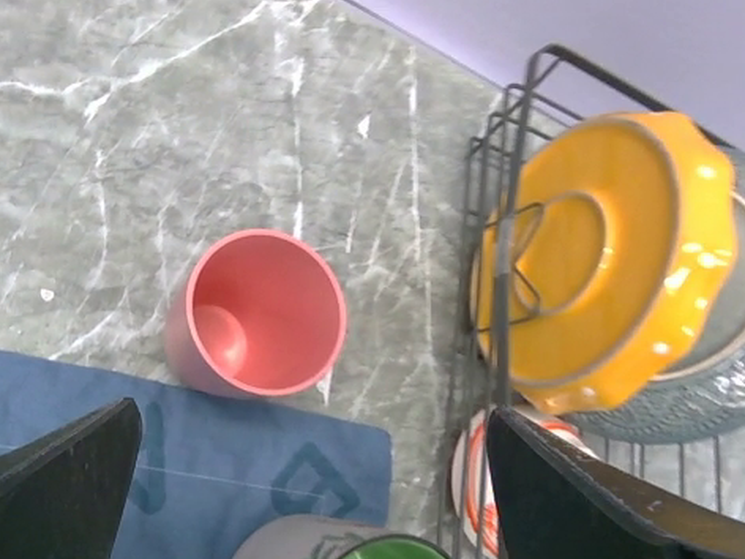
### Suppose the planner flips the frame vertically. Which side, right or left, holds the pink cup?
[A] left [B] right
A

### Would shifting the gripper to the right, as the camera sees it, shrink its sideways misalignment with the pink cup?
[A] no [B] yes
A

